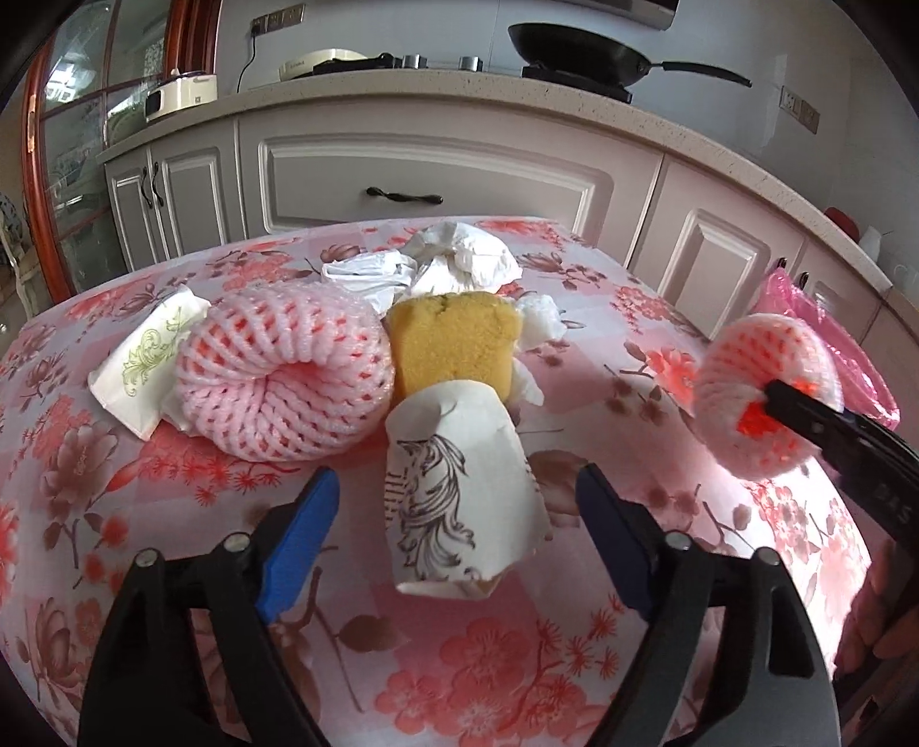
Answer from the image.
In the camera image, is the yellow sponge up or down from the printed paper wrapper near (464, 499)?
up

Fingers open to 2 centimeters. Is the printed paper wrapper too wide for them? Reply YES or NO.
YES

